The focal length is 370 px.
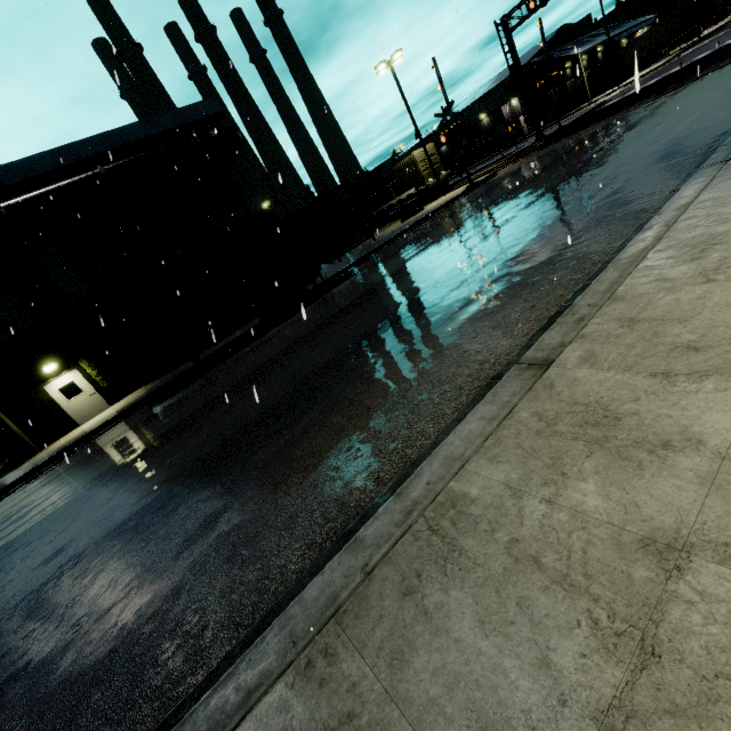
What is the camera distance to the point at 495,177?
24297 millimetres

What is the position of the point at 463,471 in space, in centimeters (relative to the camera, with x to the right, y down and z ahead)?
(69, 75, 260)

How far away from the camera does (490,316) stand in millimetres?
5332

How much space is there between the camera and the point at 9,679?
11.9ft

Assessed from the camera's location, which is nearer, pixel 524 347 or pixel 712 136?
pixel 524 347

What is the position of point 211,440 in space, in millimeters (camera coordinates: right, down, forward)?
(-2880, 1402, 6852)

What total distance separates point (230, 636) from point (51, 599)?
364 centimetres

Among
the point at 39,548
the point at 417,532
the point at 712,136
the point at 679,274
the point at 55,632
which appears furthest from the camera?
the point at 712,136

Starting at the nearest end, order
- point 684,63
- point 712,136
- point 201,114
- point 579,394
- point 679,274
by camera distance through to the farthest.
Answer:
1. point 579,394
2. point 679,274
3. point 712,136
4. point 201,114
5. point 684,63

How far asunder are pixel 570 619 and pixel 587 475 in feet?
2.63

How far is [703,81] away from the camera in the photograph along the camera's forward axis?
14727 mm

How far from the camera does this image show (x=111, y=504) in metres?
6.59

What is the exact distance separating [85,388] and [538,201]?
2100 cm

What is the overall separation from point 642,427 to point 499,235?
8.31m

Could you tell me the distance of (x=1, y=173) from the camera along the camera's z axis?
15188mm

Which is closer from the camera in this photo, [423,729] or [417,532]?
[423,729]

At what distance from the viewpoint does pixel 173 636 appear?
301 cm

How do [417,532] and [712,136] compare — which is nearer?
[417,532]

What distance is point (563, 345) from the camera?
327 centimetres

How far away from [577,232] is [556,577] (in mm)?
6655

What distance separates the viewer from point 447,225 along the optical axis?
16.0 m

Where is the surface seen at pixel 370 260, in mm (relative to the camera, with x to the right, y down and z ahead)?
(266, -5406, 18906)

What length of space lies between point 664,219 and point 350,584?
17.7 feet
